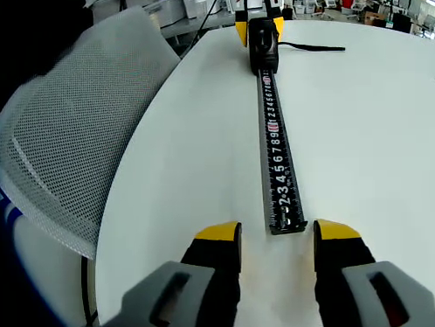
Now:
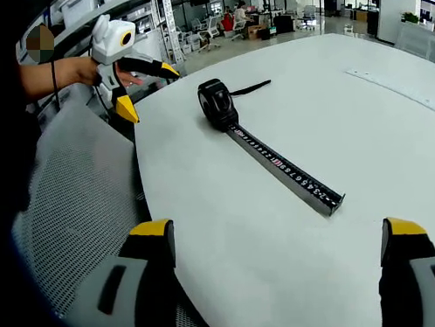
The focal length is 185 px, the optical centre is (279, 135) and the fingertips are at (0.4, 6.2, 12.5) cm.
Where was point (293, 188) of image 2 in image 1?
[263, 166]
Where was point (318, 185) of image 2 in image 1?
[291, 184]
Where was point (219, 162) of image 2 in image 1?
[226, 100]
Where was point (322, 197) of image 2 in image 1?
[282, 202]
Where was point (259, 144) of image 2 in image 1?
[275, 99]
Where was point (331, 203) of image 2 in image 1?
[283, 220]
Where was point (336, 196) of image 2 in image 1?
[299, 215]
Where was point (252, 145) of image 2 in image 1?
[266, 97]
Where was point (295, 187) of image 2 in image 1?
[265, 168]
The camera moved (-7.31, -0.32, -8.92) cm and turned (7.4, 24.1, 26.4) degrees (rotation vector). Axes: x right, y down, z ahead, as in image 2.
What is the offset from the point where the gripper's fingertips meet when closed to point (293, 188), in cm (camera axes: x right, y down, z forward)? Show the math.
In image 1: (263, 166)
Lens distortion: small
Without the rotation = (263, 166) rotated by (-7.4, -24.1, -26.4) degrees = (203, 220)
Parallax in x = 203 - 293 = -90 px
Pixels from centre = 203 - 279 = -76 px
Depth = (focal length * move right - pixels from centre * move ahead) / parallax = (185 * (-7.31) - (-76) * (-8.92)) / (-90) = (-1352.35 - 677.92) / (-90) = -2030.27 / (-90) = 22.6 cm
Right of the camera ≈ 1.7 cm
Down from the camera ≈ 6.7 cm
Offset = (right, down, depth) - fingertips = (1.7, 6.7, 22.6) - (0.4, 6.2, 12.5) = (1.3, 0.5, 10.1) cm
Between the fingers? no
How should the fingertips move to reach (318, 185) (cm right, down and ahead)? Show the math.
In image 1: (291, 184)
Lens distortion: small
Without the rotation = (291, 184) rotated by (-7.4, -24.1, -26.4) degrees = (241, 220)
Parallax in x = 241 - 318 = -77 px
Pixels from centre = 241 - 279 = -38 px
Depth = (focal length * move right - pixels from centre * move ahead) / parallax = (185 * (-7.31) - (-38) * (-8.92)) / (-77) = (-1352.35 - 338.96) / (-77) = -1691.31 / (-77) = 22.0 cm
Right of the camera ≈ 4.8 cm
Down from the camera ≈ 6.3 cm
Offset = (right, down, depth) - fingertips = (4.8, 6.3, 22.0) - (0.4, 6.2, 12.5) = (4.4, 0.1, 9.5) cm
Between the fingers? no
